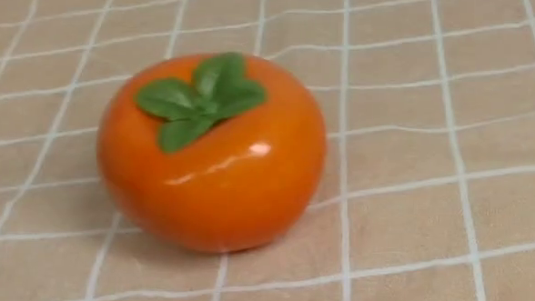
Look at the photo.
Tell me the width of the persimmon at pixel (213, 145) in the real world.
Options: 0.043m | 0.022m | 0.083m | 0.011m
Answer: 0.083m
Along the viewing direction, how far away is the persimmon at pixel (213, 145)?
Options: 0.287m | 0.429m
Answer: 0.287m
